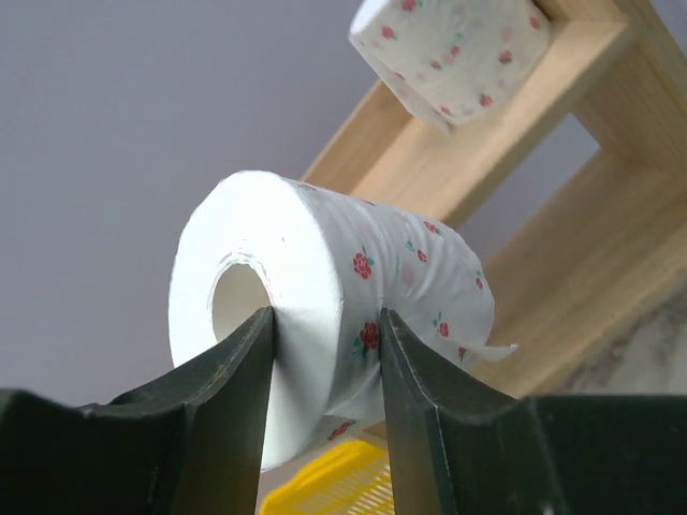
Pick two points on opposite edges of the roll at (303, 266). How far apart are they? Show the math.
Real size ~ 9.8 cm
Opposite edges: (254, 172), (382, 419)
Size in the image = sqrt((382 - 254)**2 + (419 - 172)**2) = 278 px
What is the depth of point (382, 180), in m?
0.43
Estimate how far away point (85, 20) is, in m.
0.47
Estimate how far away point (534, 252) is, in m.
0.51
